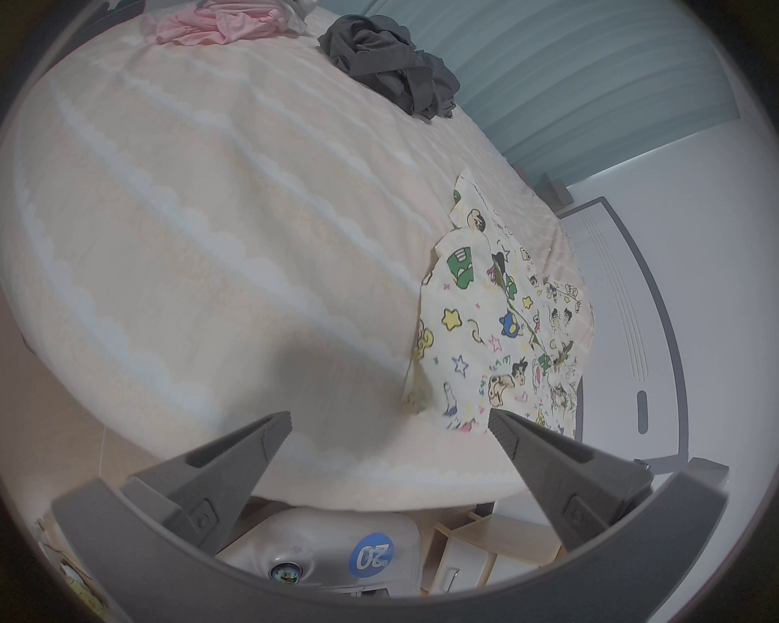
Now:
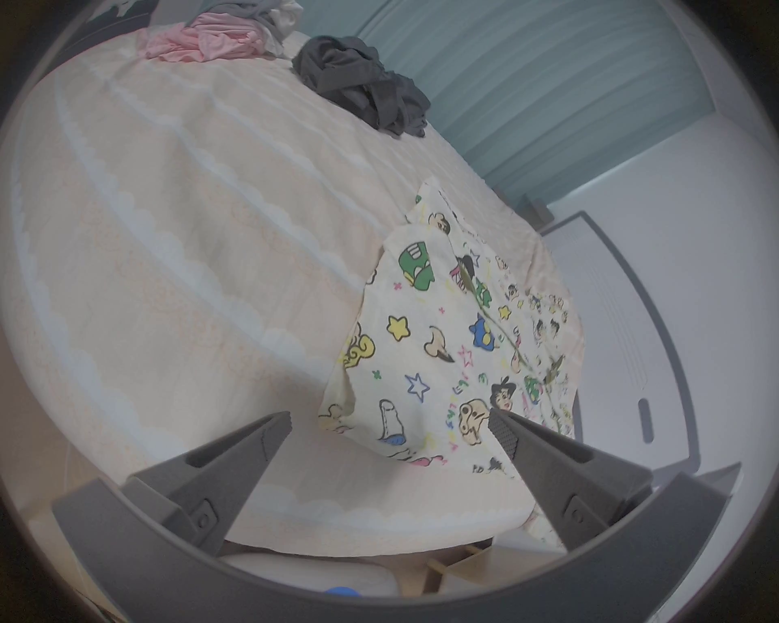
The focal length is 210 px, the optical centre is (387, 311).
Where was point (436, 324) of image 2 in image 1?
[474, 318]
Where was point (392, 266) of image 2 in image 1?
[445, 270]
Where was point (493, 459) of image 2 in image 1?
hidden
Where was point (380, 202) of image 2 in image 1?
[428, 205]
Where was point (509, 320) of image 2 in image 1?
[530, 309]
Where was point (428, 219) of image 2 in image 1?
[467, 218]
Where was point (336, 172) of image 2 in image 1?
[388, 174]
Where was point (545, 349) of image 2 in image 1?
[558, 335]
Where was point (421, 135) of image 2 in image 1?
[449, 116]
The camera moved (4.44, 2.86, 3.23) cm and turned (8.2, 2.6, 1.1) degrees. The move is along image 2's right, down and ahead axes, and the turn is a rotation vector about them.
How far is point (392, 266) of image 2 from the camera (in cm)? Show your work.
In image 1: (445, 270)
Lens distortion: small
Without the rotation = (445, 270) rotated by (-8.2, -2.6, -1.1) degrees = (433, 300)
Disparity in x = 433 - 392 = 41 px
Pixels from centre = 433 - 387 = 46 px
Depth = (focal length * move right - pixels from centre * move ahead) / disparity = (210 * 4.44 - 46 * 3.23) / 41 = (932.4 - 148.58) / 41 = 783.82 / 41 = 19.1 cm
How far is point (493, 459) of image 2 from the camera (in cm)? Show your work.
In image 1: hidden, so can't triangulate
Depth by eye: about 19.0 cm
